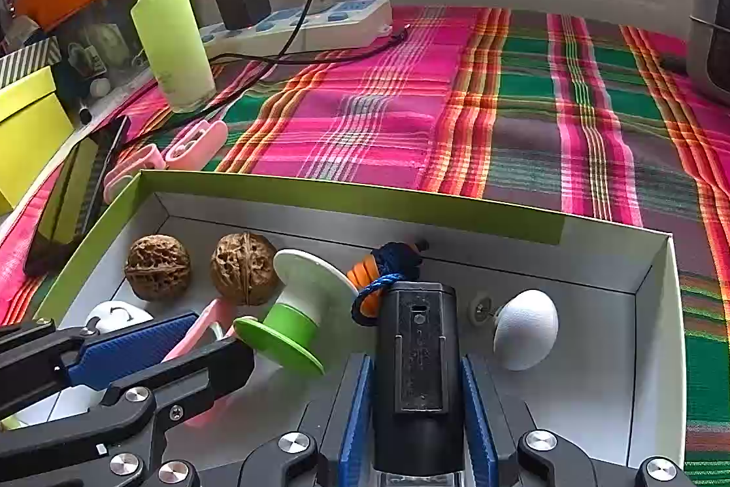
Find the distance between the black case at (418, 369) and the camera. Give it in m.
0.108 m

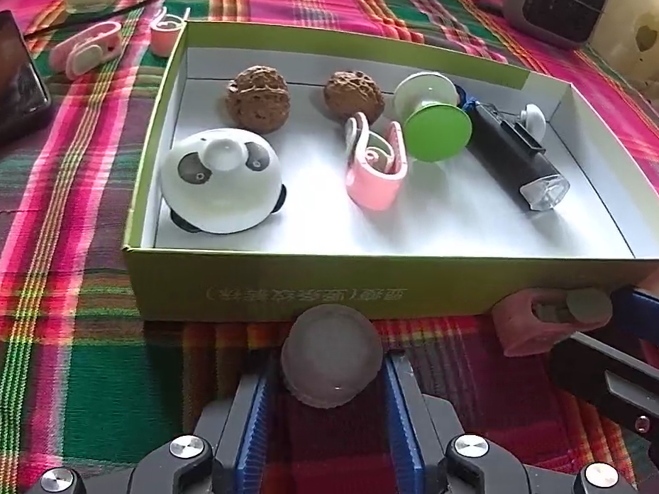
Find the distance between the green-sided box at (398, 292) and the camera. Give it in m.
0.130 m

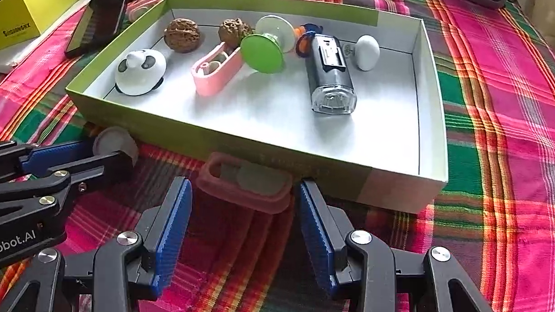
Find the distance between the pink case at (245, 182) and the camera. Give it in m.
0.129 m

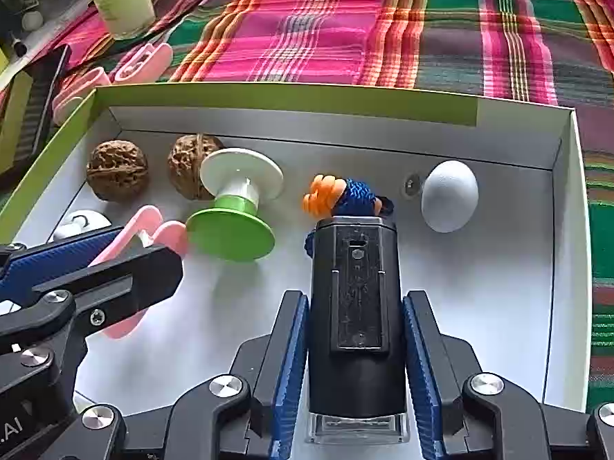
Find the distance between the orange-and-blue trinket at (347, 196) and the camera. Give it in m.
0.151 m

